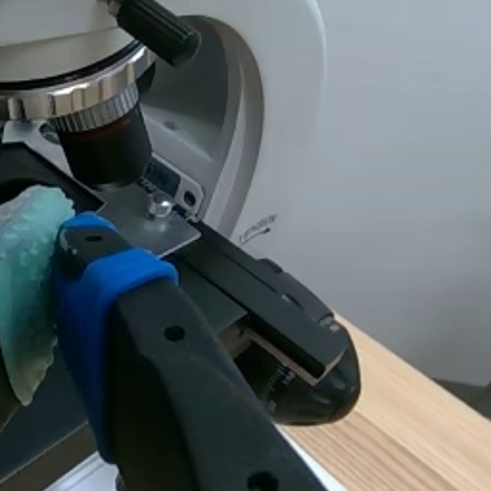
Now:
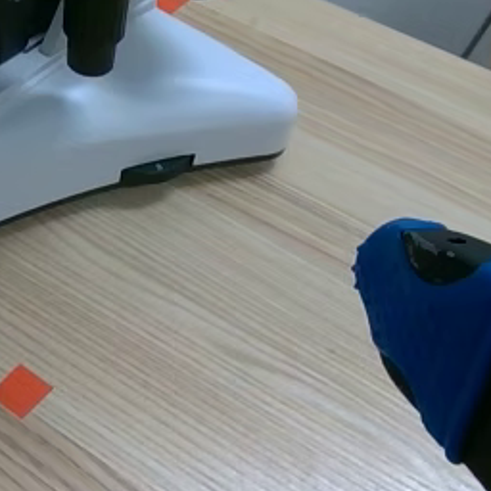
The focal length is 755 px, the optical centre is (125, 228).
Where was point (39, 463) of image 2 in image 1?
out of view
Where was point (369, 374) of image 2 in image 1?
out of view
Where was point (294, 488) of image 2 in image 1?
out of view
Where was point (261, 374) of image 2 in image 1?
out of view
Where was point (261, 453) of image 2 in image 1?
out of view
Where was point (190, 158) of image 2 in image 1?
out of view
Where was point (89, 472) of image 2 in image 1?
out of view
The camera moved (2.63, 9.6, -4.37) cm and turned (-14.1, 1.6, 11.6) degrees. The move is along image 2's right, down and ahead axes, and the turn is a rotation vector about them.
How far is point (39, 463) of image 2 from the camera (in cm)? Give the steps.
Match in image 1: out of view, so can't triangulate
Estimated depth ≈ 30.2 cm
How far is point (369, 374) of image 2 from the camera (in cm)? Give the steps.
Match in image 1: out of view, so can't triangulate
Estimated depth ≈ 34.7 cm
